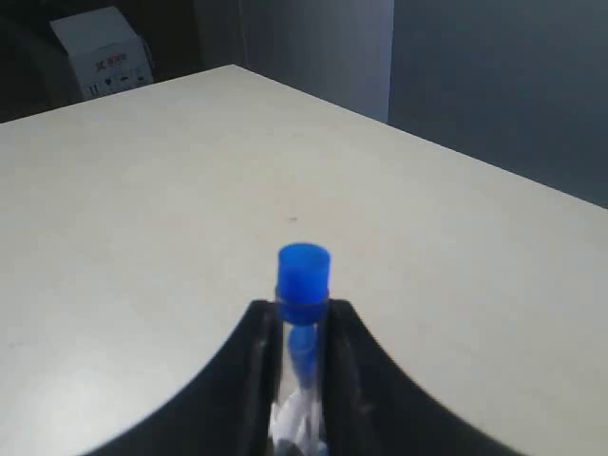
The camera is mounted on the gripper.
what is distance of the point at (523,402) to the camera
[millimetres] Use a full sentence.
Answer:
The distance between the lens and the point at (523,402) is 255 mm.
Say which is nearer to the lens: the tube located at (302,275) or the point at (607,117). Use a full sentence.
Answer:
Of the tube located at (302,275) and the point at (607,117), the lower depth value goes to the tube located at (302,275).
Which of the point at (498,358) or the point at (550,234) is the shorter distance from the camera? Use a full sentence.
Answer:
Comparing the point at (498,358) with the point at (550,234), the nearer to the camera is the point at (498,358).
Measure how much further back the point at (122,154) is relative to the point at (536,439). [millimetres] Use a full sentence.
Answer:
The point at (122,154) is more remote from the camera than the point at (536,439) by 290 mm.
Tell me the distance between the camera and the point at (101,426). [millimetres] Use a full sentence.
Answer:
The depth of the point at (101,426) is 253 mm.
